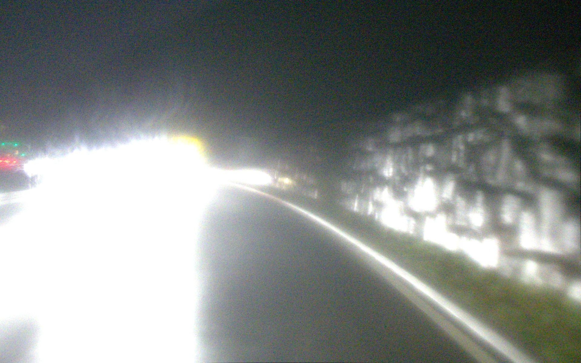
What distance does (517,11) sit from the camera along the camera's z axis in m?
27.6

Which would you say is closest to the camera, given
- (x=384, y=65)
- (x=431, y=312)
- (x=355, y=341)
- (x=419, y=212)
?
(x=355, y=341)

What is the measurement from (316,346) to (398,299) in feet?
10.9

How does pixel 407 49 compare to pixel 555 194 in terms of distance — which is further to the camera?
pixel 407 49

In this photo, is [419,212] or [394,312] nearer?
[394,312]

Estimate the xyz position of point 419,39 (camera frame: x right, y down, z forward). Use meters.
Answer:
(5.26, -5.53, 41.68)

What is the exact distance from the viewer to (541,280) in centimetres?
1070

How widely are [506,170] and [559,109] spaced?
7.27 ft

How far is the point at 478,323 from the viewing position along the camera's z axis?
960 cm

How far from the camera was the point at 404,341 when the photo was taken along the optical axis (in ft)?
30.5

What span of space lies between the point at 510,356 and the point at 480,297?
236 centimetres

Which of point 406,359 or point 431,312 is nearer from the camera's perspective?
point 406,359

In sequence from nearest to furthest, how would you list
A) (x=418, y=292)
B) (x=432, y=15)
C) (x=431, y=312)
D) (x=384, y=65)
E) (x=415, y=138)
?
(x=431, y=312) → (x=418, y=292) → (x=415, y=138) → (x=432, y=15) → (x=384, y=65)

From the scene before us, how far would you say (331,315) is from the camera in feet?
34.0

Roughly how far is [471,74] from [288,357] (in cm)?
2622

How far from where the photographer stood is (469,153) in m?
15.8

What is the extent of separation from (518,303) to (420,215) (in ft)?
29.9

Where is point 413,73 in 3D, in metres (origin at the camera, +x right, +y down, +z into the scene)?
(5.11, -4.25, 42.52)

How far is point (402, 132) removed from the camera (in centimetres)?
2333

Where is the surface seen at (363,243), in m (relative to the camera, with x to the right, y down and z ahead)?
(1.38, 1.20, 18.98)

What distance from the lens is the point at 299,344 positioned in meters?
8.69

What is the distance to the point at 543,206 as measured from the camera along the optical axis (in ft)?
36.8

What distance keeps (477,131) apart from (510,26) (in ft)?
43.1
